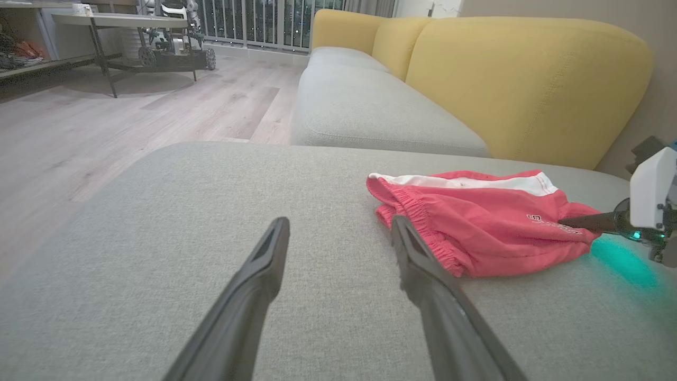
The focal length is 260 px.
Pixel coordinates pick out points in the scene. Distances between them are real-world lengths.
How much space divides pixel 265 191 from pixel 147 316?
0.580 feet

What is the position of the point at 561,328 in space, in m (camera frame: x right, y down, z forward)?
(0.199, 0.115, 0.222)

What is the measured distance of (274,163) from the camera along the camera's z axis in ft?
1.306

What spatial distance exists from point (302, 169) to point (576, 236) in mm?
354

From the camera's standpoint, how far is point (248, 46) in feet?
11.731

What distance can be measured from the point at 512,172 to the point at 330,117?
445 mm

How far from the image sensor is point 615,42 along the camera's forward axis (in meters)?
0.557

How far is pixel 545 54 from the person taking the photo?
62.4 centimetres

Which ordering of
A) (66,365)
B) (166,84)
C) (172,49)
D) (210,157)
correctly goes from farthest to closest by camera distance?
1. (172,49)
2. (166,84)
3. (210,157)
4. (66,365)

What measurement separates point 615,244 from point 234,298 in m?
0.418

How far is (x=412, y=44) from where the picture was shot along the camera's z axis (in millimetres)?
1559

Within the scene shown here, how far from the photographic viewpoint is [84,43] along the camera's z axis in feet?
6.087

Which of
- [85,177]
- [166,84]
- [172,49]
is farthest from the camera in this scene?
[172,49]

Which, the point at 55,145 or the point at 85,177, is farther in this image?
the point at 55,145

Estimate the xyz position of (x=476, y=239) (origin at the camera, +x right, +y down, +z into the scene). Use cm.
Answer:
(12.9, 3.6, 24.0)

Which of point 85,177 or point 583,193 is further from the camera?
point 85,177

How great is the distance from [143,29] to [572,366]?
3.411m

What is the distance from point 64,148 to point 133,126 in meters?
0.322

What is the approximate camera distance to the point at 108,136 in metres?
1.203

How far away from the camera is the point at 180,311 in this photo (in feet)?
0.640

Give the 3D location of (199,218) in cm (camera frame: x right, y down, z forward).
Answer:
(-15.0, 1.9, 27.5)

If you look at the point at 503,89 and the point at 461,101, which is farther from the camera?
the point at 461,101

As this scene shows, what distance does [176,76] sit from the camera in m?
2.231
